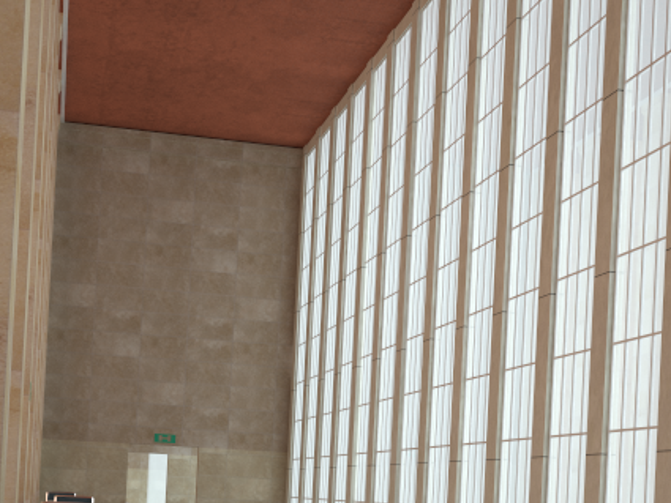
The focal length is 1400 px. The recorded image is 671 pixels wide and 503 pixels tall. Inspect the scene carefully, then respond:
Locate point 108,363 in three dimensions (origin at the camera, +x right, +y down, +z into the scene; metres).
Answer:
(-9.81, 4.87, 61.21)

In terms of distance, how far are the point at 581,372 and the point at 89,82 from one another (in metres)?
33.0

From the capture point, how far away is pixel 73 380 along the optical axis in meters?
60.8

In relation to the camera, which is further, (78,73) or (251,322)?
(251,322)

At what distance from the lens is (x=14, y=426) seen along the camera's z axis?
20513 mm

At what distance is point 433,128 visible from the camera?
135ft

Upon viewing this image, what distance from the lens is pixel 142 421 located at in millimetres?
61079

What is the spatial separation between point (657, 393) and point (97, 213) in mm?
41311

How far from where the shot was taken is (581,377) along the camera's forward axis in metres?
28.0

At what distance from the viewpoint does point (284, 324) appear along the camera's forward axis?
207 feet

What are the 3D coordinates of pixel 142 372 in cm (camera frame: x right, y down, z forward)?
(-837, 530, 6142)

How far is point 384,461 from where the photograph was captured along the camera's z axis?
44102 millimetres

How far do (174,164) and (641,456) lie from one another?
41.2 meters

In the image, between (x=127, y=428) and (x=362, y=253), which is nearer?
(x=362, y=253)

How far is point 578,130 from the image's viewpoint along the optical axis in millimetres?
29681

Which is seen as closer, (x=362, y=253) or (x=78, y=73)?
(x=362, y=253)

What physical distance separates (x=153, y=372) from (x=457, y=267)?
26567 millimetres

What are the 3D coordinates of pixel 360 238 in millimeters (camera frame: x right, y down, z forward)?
(906, -415, 50084)

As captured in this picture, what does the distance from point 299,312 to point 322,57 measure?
1463 cm

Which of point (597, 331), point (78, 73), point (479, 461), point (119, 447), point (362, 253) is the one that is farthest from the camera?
point (119, 447)

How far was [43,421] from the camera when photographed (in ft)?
198

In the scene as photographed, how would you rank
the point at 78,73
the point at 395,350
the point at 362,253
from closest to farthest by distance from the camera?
the point at 395,350
the point at 362,253
the point at 78,73

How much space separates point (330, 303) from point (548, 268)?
25842mm
